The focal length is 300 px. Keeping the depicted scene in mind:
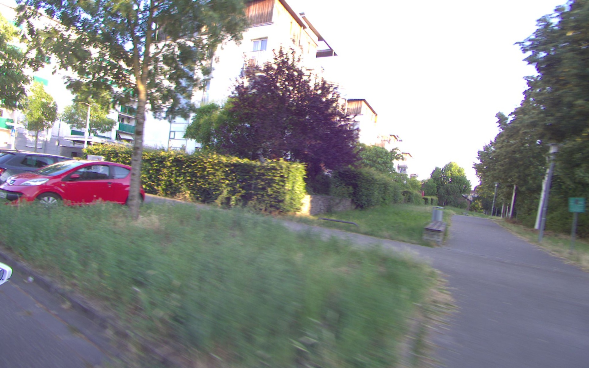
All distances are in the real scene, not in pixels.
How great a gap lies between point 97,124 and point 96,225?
29.6 m

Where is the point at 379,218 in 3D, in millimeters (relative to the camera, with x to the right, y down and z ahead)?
(4262, 1278, 15399)

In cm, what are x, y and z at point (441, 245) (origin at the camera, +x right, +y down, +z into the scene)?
(432, 153, 896)

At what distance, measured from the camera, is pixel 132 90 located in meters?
8.10

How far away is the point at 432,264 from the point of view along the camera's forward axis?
592 centimetres

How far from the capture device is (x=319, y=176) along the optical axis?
1988 cm

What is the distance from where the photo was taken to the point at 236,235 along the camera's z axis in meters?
6.74

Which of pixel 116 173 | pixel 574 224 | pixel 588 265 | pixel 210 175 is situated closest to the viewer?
pixel 588 265

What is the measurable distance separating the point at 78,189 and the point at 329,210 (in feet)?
33.4

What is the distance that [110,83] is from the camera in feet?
25.4

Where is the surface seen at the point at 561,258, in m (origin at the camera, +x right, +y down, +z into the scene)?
(8.36, 2.00, 9.54)

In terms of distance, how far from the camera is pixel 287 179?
11057 mm

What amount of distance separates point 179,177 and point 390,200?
1584 cm

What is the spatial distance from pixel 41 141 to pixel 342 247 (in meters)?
48.6

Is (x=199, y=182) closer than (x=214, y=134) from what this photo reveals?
Yes

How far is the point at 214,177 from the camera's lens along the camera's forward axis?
12.7 meters

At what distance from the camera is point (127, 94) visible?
25.6 ft

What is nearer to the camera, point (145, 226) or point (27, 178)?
point (145, 226)

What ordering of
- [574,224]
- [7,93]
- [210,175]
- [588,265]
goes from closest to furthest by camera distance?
[588,265] → [210,175] → [7,93] → [574,224]

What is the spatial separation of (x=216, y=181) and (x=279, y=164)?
10.1 feet

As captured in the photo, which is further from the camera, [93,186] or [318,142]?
[318,142]

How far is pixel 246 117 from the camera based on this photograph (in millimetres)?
15123

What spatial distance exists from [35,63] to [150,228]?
403cm
